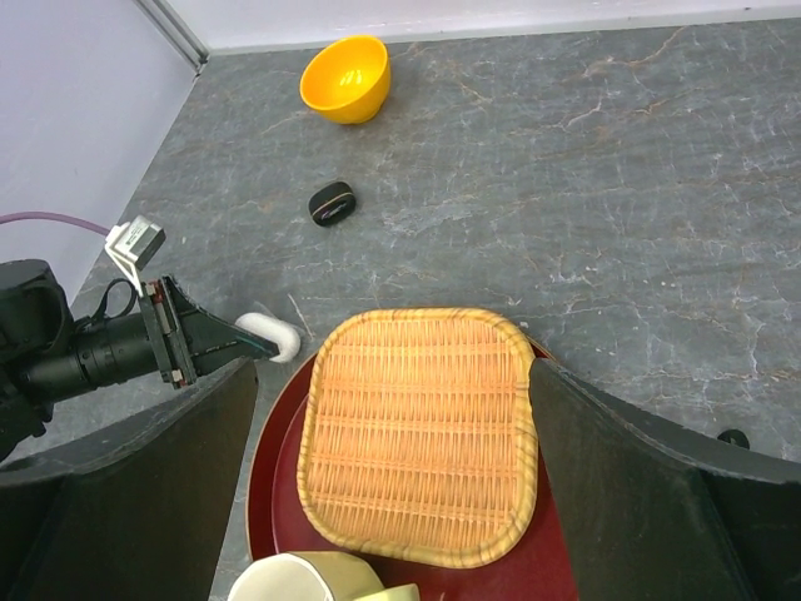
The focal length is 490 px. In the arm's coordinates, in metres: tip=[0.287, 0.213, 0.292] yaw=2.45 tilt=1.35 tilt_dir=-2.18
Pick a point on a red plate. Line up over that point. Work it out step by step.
Red plate: at (535, 570)
Going straight down, the gripper lands at: (517, 472)
Offset right in the picture: about 0.002 m
Offset up in the picture: about -0.064 m
Picture right, in the arm's axes = (cos(yaw), sin(yaw)) = (cos(2.45), sin(2.45)) = (-0.770, 0.638)
Picture up, in the arm's axes = (-sin(yaw), cos(yaw)) = (-0.638, -0.770)
Move = offset right * picture right + offset up * picture up = 0.002 * (-0.770, 0.638) + (-0.064) * (-0.638, -0.770) = (0.039, 0.051) m
Target = tip + move = (0.287, 0.213) + (0.039, 0.051) = (0.326, 0.264) m
Distance to move = sqrt(0.039^2 + 0.051^2) = 0.064 m
Lined up before the move (within 0.02 m)? 0.064 >= 0.02, so no
